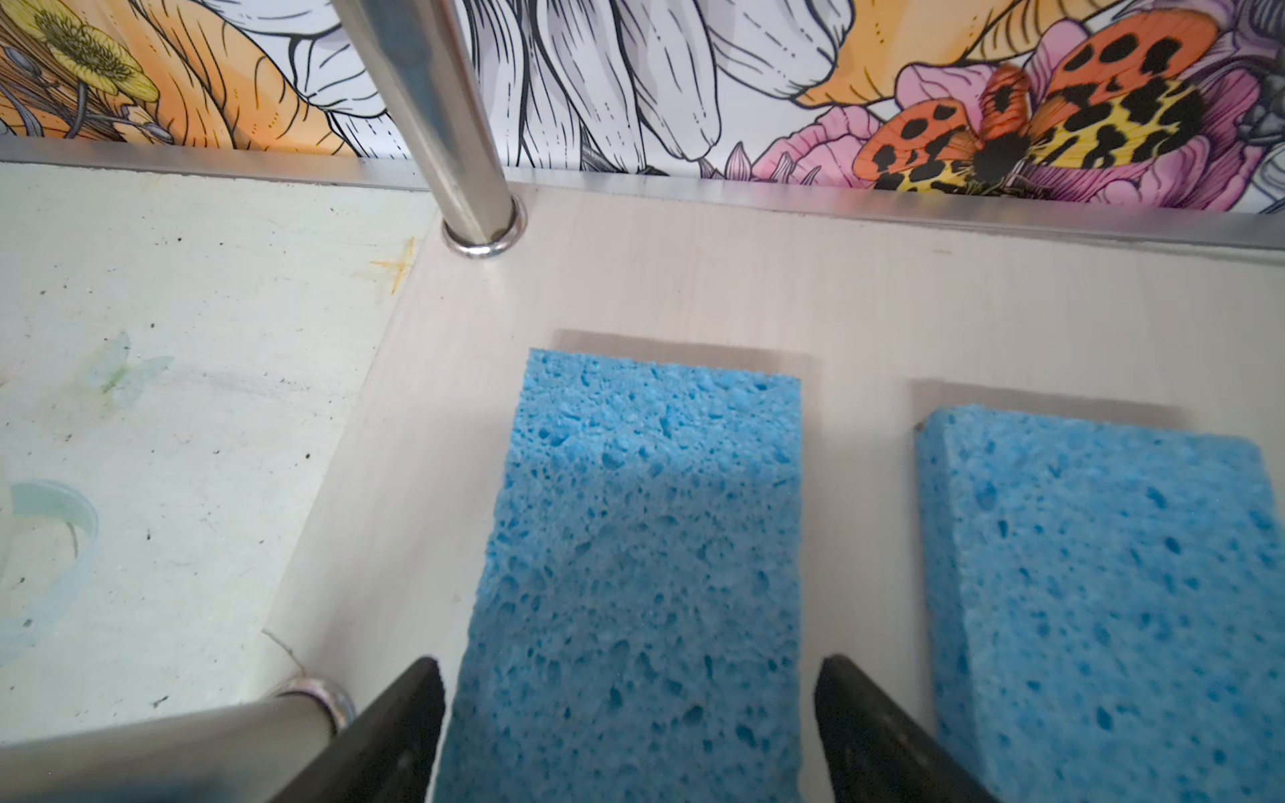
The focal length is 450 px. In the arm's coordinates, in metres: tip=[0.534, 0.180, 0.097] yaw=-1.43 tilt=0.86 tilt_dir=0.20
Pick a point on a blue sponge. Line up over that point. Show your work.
Blue sponge: at (626, 692)
Spot straight below the gripper: (625, 681)
Gap right in the picture ≈ 0.001 m
Gap up in the picture ≈ -0.002 m
Picture right, in the arm's axes = (cos(yaw), sin(yaw)) = (cos(-1.43), sin(-1.43)) = (0.140, -0.990)
Picture up, in the arm's axes = (-sin(yaw), cos(yaw)) = (0.990, 0.140)
Move = gap right × picture right + gap up × picture up = 0.001 × (0.140, -0.990) + (-0.002) × (0.990, 0.140) = (-0.002, -0.001) m
Goal = tip + move = (0.534, 0.180) + (-0.002, -0.001) = (0.532, 0.179) m
Length of the move = √((-0.002)² + (-0.001)²) = 0.002 m
Lined up before the move (within 0.02 m)? 0.002 < 0.02, so yes
